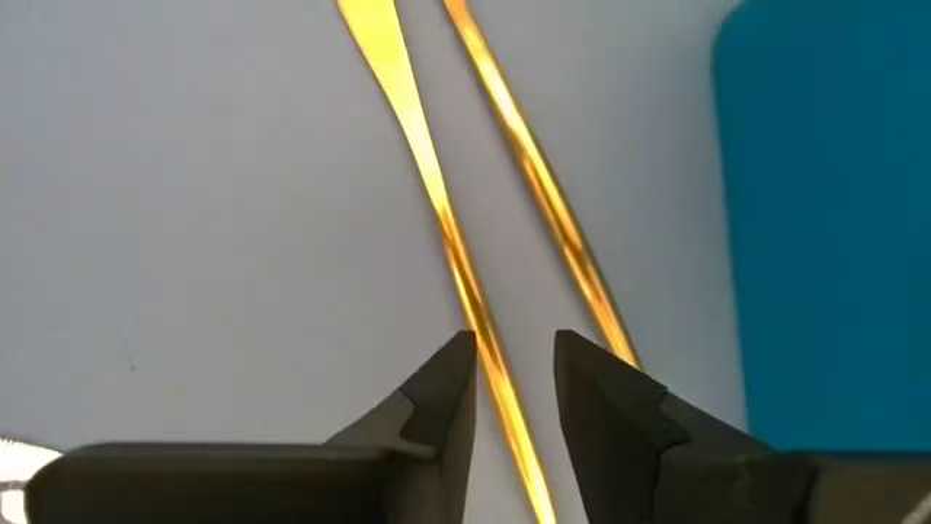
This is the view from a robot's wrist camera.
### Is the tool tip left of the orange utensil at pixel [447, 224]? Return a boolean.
False

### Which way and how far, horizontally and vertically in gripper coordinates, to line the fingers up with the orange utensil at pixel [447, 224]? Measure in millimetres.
17 millimetres to the left and 20 millimetres up.

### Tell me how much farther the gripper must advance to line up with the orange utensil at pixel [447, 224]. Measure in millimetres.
Roughly 35 millimetres.

